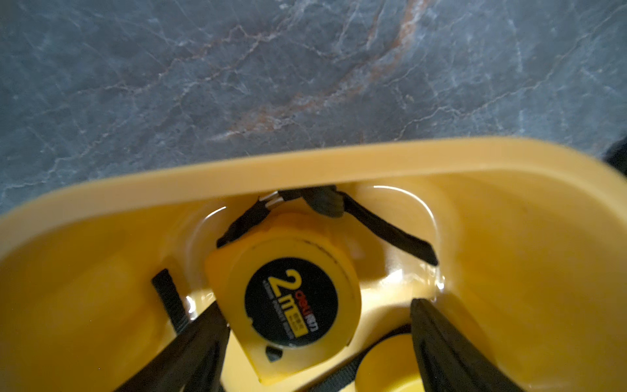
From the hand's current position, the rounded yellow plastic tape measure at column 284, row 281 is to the left.
